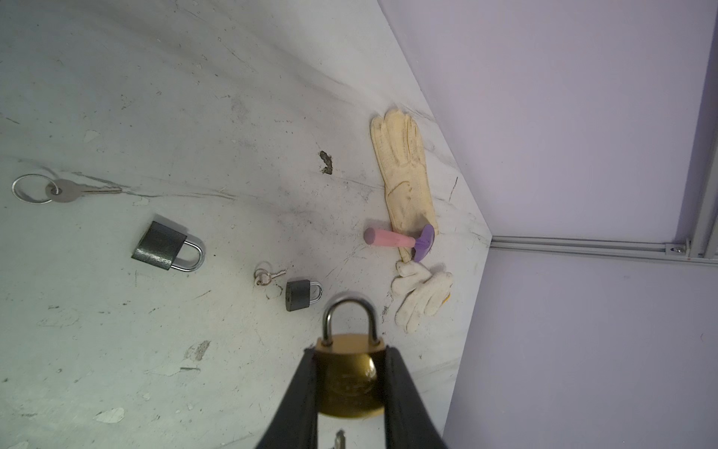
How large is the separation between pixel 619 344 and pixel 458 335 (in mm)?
315

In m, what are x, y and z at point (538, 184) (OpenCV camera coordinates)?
(0.430, -0.079, 0.583)

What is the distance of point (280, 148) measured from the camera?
0.30m

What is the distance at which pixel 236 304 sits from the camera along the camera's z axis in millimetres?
270

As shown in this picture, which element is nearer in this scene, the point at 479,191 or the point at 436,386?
the point at 436,386

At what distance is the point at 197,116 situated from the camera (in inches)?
9.62

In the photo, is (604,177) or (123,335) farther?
(604,177)

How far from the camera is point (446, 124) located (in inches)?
22.30

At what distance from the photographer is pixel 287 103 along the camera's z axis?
309mm

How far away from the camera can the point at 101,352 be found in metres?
0.20

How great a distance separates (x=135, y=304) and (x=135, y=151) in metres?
0.12

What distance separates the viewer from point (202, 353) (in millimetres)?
248

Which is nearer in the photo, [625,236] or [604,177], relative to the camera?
[604,177]

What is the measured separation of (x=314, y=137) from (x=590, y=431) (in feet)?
2.40

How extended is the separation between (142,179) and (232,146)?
83 mm

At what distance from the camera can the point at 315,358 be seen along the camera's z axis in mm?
88

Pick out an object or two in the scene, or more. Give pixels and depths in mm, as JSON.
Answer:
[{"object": "small dark padlock", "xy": [300, 294], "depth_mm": 308}, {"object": "ringed key", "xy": [61, 189], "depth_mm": 185}, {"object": "grey padlock", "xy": [166, 246], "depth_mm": 218}, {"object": "marble table", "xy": [194, 97], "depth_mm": 242}, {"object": "small key", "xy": [266, 275], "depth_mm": 291}, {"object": "brass padlock", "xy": [349, 373], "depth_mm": 79}]

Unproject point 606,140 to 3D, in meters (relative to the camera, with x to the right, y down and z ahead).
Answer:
(0.452, -0.134, 0.449)
